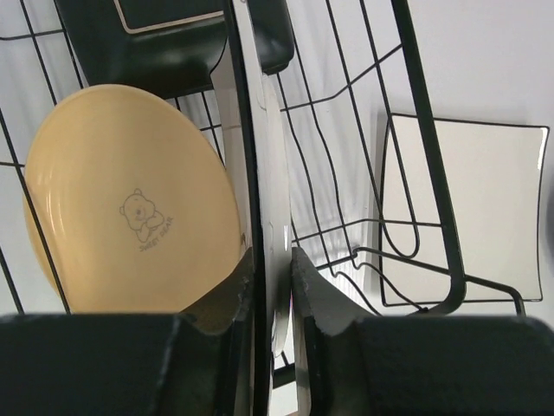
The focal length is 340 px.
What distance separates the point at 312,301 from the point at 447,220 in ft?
0.615

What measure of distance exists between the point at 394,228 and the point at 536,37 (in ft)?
1.011

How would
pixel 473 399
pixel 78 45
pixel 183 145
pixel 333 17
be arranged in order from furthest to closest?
pixel 333 17 → pixel 78 45 → pixel 183 145 → pixel 473 399

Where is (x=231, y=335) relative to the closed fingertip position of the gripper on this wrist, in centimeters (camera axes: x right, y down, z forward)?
(-0.5, 0.2, -9.7)

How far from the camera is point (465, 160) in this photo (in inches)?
15.85

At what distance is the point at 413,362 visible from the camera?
3.2cm

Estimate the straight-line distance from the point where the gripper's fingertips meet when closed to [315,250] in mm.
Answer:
234

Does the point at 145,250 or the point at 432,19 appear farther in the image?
the point at 432,19

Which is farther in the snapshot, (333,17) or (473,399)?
(333,17)

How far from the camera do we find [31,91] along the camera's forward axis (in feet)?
1.055

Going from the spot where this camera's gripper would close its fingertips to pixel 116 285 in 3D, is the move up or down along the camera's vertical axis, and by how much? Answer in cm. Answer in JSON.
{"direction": "down", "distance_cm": 4.2}

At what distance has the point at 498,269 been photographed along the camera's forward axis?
1.346ft

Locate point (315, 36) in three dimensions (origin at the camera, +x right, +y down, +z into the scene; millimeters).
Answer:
(41, -188, 373)

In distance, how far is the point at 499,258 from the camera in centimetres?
41.1

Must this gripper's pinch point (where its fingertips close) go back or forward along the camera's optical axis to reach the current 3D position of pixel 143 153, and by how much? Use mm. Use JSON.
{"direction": "forward", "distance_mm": 94}

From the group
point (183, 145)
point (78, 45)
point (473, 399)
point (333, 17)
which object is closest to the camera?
point (473, 399)

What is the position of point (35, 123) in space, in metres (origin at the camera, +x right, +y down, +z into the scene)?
(-0.230, -0.079, 0.321)

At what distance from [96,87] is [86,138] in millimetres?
37

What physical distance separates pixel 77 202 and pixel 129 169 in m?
0.049

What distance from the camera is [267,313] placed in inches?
3.97

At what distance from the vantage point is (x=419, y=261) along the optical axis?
383mm

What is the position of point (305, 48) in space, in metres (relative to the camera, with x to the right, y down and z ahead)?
(0.031, -0.173, 0.372)

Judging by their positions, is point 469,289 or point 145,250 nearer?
point 145,250

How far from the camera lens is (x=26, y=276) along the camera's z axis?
32.8 cm

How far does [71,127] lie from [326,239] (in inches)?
10.30

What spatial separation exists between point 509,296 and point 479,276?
0.170 feet

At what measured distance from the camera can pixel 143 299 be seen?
25.9cm
